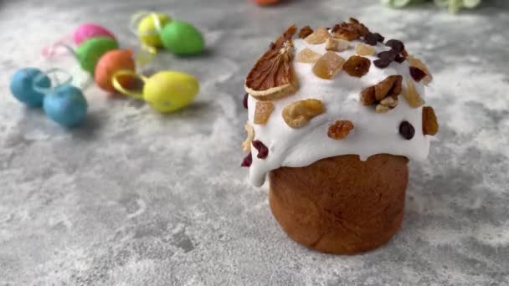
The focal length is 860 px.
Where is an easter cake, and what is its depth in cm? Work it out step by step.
Location: (336, 134)
Edge pixels: (336, 25), (336, 252)
Apparent size = 252 - 25 = 227 px
Real size ≈ 11.4 cm
Distance from the camera = focal length * real size / apparent size = 860 * 11.4 / 227 = 43.2 cm
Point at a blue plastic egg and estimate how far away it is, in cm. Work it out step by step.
Location: (65, 105)
Edge pixels: (45, 96), (85, 114)
Apparent size = sqrt((85 - 45)^2 + (114 - 96)^2) = 44 px
Real size ≈ 3.0 cm
Distance from the camera = focal length * real size / apparent size = 860 * 3.0 / 44 = 58.6 cm
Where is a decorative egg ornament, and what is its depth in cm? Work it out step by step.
Location: (162, 89)
Edge pixels: (113, 84), (197, 92)
Apparent size = sqrt((197 - 113)^2 + (92 - 84)^2) = 84 px
Real size ≈ 5.8 cm
Distance from the camera = focal length * real size / apparent size = 860 * 5.8 / 84 = 59.4 cm
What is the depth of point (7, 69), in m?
0.69
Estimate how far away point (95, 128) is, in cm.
59.4
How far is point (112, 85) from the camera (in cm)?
62.4
